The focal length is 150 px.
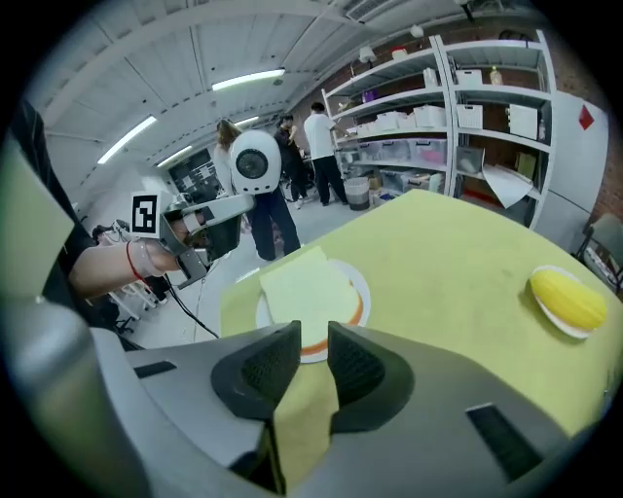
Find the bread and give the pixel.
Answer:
(307, 288)

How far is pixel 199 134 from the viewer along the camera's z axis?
314.0cm

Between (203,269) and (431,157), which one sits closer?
(203,269)

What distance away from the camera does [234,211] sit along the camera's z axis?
0.214m

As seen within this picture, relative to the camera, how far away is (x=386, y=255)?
23.2cm

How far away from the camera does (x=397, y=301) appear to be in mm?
169

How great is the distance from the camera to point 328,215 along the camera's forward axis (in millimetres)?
2357

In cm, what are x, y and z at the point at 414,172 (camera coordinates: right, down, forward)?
(130.4, -101.2, 156.0)

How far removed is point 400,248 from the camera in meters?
0.234

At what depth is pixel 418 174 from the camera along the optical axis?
4.837 ft

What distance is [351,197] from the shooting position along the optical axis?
2.036 metres

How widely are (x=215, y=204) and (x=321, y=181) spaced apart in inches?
94.29

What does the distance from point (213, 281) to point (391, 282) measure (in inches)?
90.38

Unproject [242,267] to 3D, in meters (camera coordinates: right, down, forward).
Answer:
(-0.965, 0.241, 1.874)

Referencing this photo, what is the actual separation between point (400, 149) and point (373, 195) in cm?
79.7

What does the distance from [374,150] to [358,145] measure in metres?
0.310

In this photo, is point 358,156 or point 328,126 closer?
point 328,126

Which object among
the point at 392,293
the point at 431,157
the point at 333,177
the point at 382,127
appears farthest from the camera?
the point at 333,177
